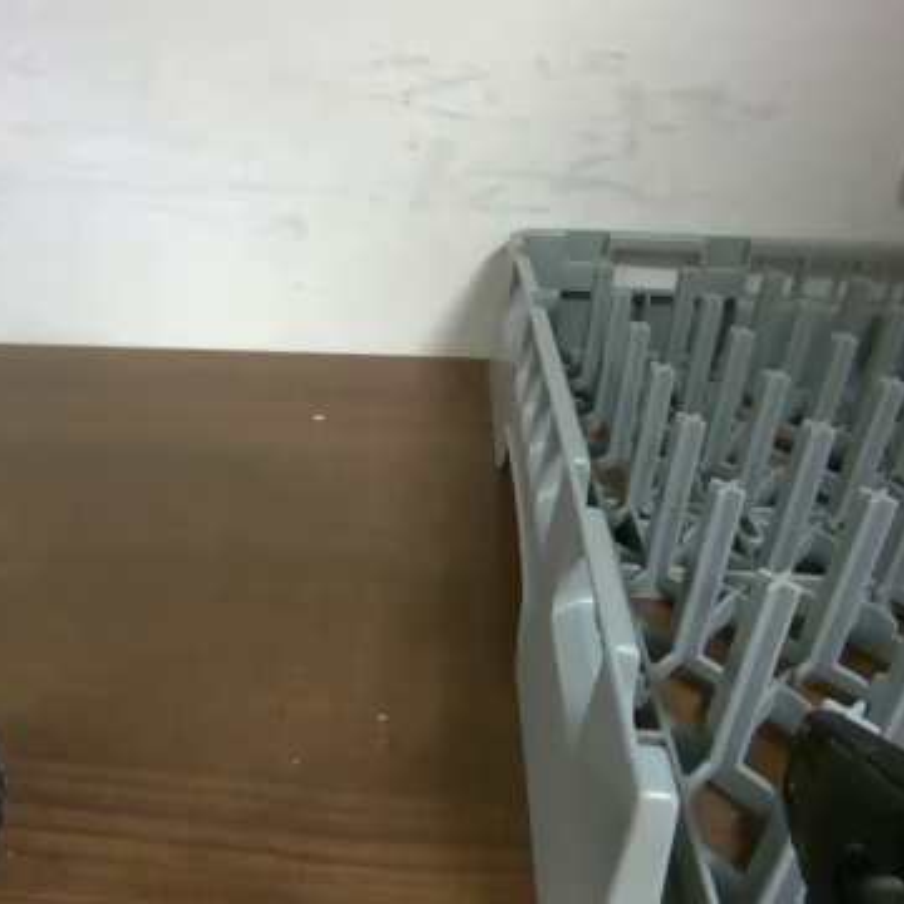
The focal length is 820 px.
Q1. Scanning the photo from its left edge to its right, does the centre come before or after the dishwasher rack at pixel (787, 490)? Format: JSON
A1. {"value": "before"}

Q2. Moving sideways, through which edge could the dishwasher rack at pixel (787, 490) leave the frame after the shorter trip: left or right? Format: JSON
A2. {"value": "right"}

